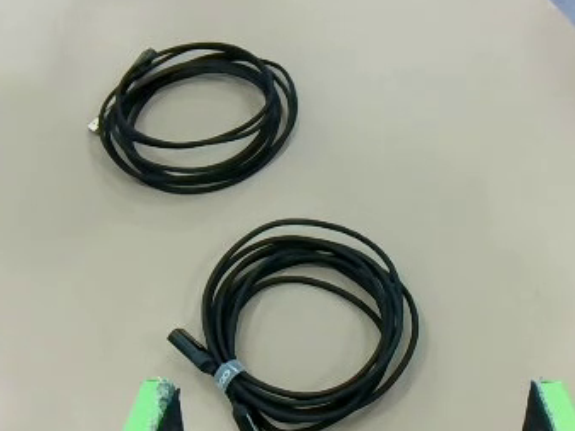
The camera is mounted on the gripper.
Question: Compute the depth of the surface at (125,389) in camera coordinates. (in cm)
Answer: 38.4 centimeters

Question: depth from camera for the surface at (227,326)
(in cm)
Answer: 39.4 centimeters

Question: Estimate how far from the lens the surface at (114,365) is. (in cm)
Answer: 39.3 centimeters

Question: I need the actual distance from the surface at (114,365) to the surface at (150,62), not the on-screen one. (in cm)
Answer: 28.2 centimeters

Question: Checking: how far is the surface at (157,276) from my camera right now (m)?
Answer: 0.429 meters

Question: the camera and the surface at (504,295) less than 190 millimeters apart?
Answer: no

